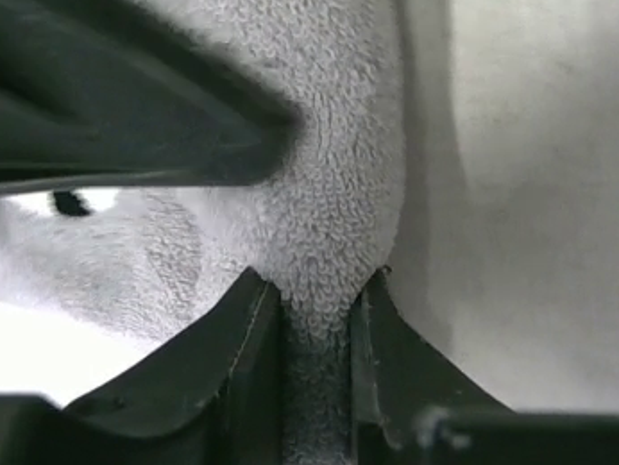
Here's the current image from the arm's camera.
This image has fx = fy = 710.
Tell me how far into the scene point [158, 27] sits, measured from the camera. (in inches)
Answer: 4.7in
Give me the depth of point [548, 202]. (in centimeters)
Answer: 13.4cm
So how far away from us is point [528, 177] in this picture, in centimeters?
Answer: 13.4cm
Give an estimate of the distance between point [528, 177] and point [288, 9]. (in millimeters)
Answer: 56mm
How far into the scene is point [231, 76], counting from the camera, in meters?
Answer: 0.120m
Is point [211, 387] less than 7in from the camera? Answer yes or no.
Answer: yes
